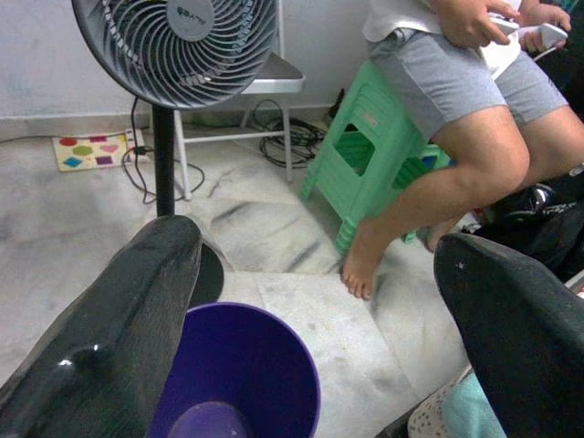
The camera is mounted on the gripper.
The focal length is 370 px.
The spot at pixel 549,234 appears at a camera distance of 101.1 cm.
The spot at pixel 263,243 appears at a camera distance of 113.4 cm.
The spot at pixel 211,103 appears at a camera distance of 55.0 cm.
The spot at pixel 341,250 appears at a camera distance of 117.6 cm.
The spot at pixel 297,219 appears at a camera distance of 125.1 cm.
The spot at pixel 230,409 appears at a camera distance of 76.3 cm.
